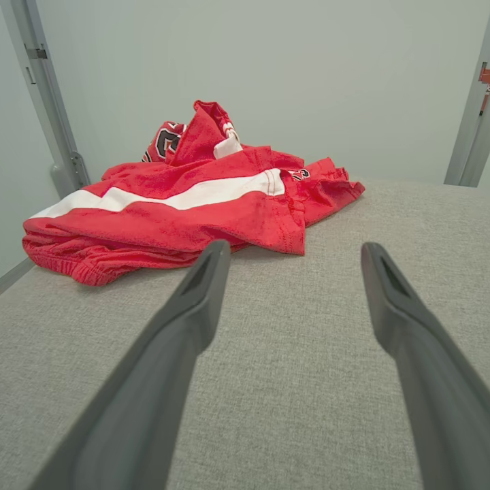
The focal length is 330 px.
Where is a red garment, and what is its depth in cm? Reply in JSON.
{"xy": [170, 222], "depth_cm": 27.9}
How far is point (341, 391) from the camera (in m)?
0.201
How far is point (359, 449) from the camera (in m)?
0.177
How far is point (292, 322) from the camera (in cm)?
24.3
